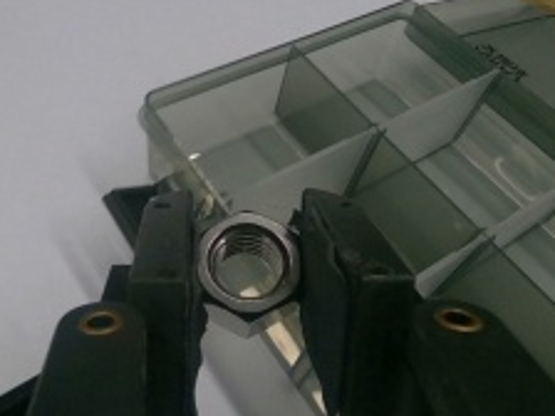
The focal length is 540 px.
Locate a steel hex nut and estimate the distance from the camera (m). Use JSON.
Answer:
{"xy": [249, 263], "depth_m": 0.104}

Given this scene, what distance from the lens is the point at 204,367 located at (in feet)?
0.563

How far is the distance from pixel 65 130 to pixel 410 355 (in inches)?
7.23

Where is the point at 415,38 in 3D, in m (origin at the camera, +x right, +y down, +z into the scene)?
(0.058, -0.074, 0.242)

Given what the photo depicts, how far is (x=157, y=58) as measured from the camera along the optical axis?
9.81 inches

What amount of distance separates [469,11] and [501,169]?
8.9cm

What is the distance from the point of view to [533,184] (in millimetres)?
237

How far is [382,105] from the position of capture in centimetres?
25.5

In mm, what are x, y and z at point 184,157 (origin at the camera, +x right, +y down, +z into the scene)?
(-29, -16, 164)

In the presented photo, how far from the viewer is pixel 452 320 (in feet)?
0.244

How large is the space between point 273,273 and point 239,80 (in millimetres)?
119

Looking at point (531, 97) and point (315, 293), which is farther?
point (531, 97)

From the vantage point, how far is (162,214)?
0.302ft

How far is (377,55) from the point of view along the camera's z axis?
0.815ft

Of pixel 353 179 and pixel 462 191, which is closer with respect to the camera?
pixel 353 179

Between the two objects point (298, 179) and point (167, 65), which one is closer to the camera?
point (298, 179)

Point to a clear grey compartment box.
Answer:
(449,139)

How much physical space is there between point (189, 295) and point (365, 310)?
0.96 inches

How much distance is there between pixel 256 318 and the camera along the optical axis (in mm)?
90
